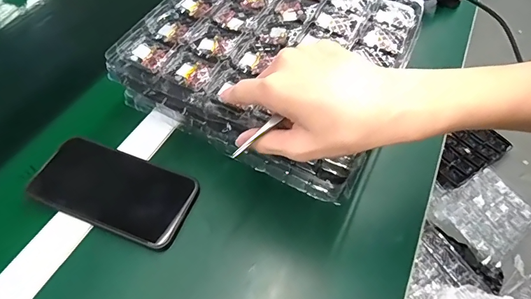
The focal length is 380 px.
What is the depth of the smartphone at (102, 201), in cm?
39.6
